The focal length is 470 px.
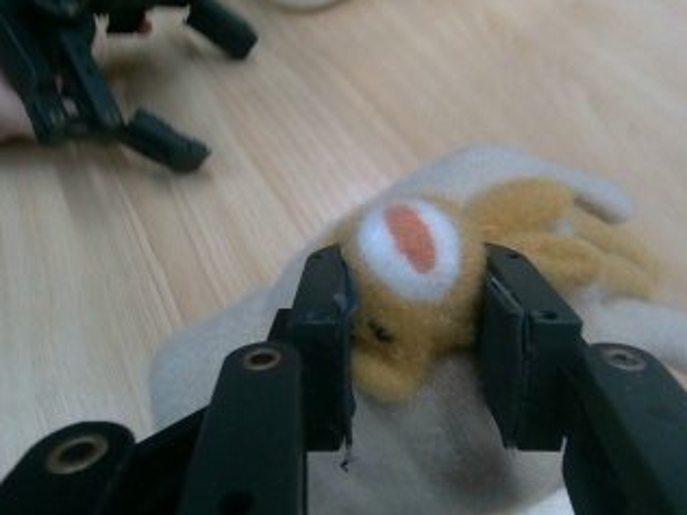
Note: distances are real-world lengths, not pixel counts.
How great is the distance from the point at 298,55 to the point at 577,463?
0.291 m

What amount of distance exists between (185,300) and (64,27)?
0.460ft

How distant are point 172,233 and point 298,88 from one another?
4.59 inches

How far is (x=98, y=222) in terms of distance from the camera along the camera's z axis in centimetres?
25.4

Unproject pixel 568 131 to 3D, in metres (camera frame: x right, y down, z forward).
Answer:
(0.121, -0.068, 0.245)

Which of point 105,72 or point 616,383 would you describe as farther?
point 105,72

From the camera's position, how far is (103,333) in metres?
0.222

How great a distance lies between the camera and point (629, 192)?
22.2 centimetres

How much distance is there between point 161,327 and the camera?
22.0 cm

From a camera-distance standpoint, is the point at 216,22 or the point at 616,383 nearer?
the point at 616,383

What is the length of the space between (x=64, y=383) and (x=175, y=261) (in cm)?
7.0

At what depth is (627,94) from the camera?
25.3cm

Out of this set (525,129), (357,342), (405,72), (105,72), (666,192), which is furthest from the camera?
(105,72)

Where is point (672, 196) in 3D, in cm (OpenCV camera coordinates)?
(16.0, -3.0, 21.8)

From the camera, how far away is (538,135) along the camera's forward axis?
246 millimetres

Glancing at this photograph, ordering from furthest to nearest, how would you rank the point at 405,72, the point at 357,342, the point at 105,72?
the point at 105,72 > the point at 405,72 > the point at 357,342

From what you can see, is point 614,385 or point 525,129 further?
point 525,129

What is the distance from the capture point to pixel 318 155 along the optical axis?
259 mm

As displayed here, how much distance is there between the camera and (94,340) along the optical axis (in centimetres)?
22.1

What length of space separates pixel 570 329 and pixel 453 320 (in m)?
0.023

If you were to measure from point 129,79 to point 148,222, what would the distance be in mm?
118

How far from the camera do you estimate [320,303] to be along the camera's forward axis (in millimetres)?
81

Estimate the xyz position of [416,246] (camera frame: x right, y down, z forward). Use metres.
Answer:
(0.014, -0.002, 0.091)
